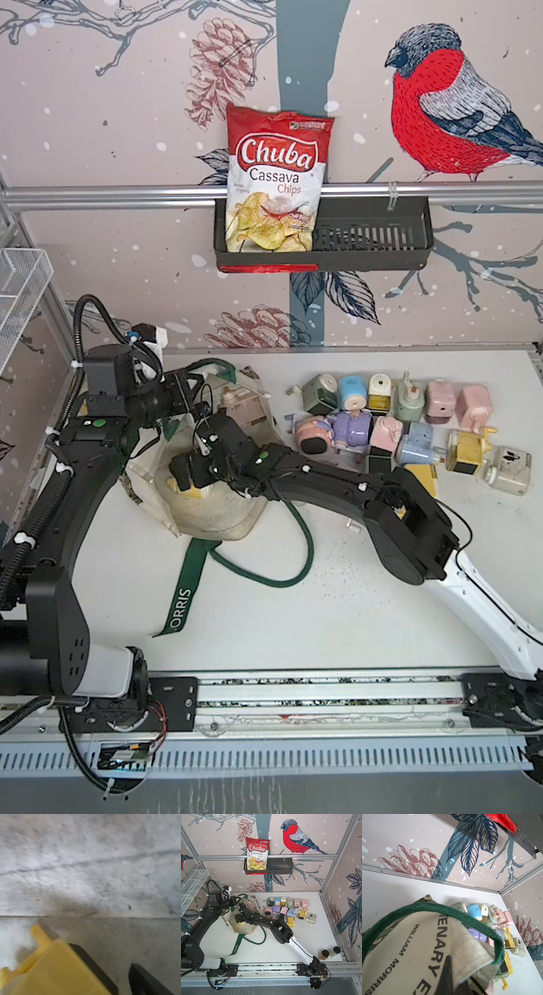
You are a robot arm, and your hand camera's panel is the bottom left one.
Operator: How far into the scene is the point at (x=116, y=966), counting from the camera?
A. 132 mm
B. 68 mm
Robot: A.
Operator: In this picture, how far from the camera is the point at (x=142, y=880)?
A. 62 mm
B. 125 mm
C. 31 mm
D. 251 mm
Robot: B.
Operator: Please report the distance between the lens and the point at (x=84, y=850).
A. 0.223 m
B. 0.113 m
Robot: B.
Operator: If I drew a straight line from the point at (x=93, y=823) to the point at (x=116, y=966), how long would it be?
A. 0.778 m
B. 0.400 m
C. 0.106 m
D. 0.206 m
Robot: C.
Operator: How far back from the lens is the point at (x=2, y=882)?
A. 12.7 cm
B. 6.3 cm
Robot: A.
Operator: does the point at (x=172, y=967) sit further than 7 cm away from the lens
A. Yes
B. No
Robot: A.
